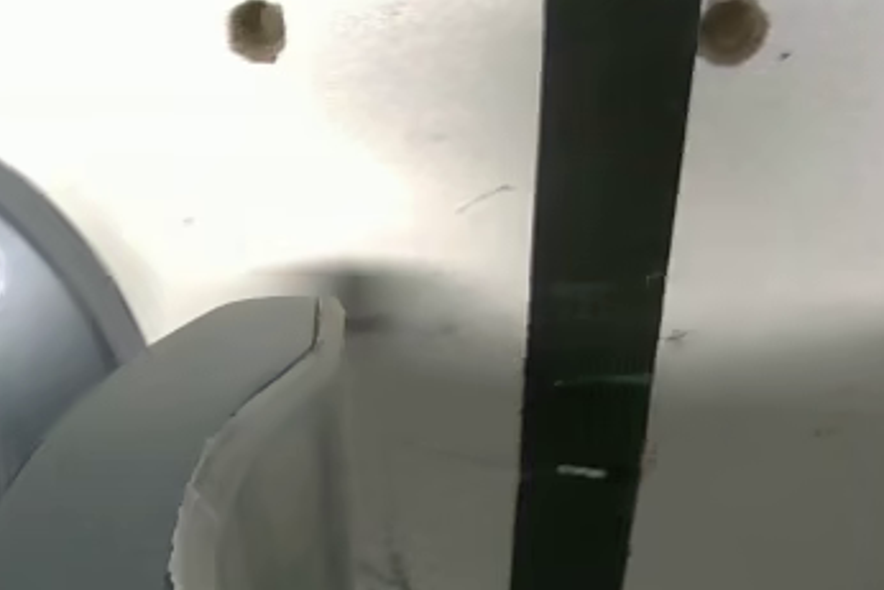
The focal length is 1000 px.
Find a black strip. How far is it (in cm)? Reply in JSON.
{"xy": [624, 8], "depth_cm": 13.1}
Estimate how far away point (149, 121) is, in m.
0.154
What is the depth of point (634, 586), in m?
0.178
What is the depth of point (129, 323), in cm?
17.1
